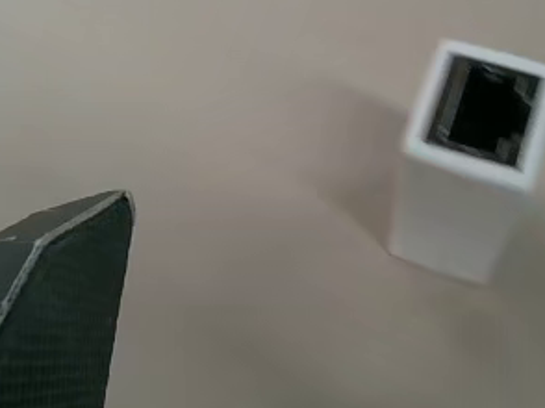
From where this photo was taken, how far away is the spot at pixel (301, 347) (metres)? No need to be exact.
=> 0.12 metres.
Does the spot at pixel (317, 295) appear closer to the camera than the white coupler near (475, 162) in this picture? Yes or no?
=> No.
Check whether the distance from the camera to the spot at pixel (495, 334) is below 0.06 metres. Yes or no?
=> No.
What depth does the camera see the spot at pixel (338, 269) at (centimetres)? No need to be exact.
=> 13 centimetres.
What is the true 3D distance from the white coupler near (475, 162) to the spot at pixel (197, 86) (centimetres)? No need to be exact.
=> 7 centimetres.
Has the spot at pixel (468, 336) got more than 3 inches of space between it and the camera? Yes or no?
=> Yes.
